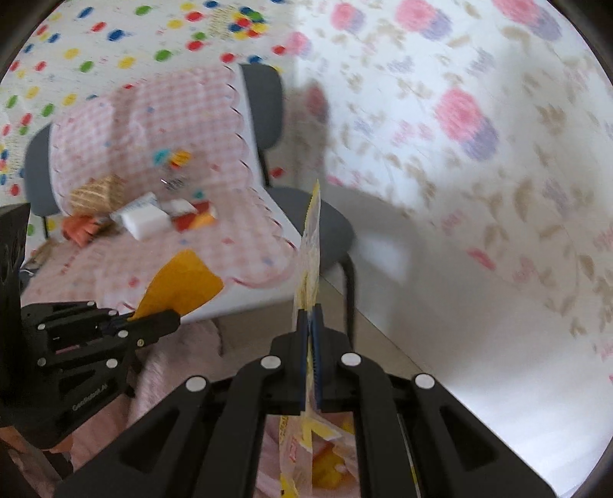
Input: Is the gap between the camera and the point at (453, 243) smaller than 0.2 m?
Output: no
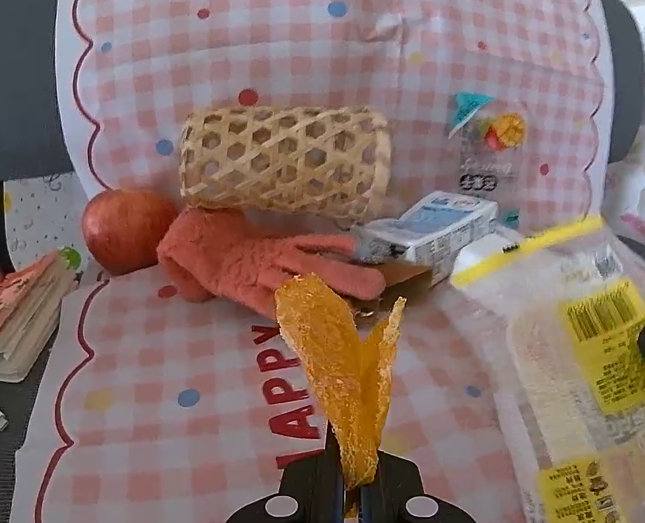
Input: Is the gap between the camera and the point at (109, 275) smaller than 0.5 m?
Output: yes
